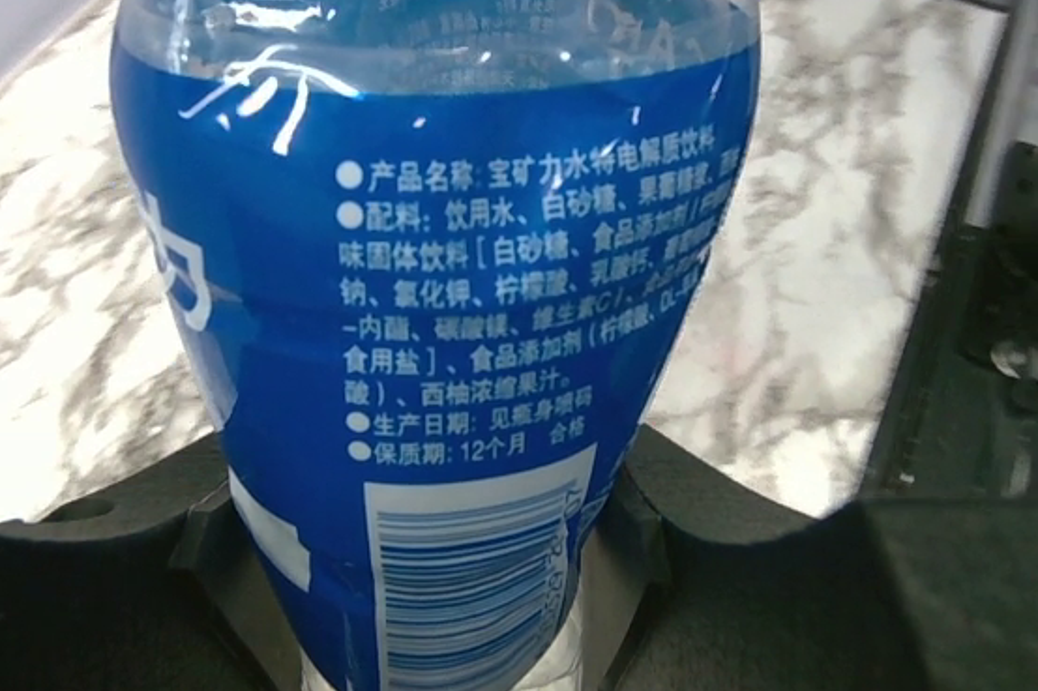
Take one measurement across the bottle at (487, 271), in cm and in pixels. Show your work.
Real size ≈ 5.1 cm
Edges: (160, 271), (703, 271)
Apparent size = 703 − 160 = 543 px
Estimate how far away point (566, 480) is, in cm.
7.3
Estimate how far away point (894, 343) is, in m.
0.489
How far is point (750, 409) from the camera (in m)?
0.469
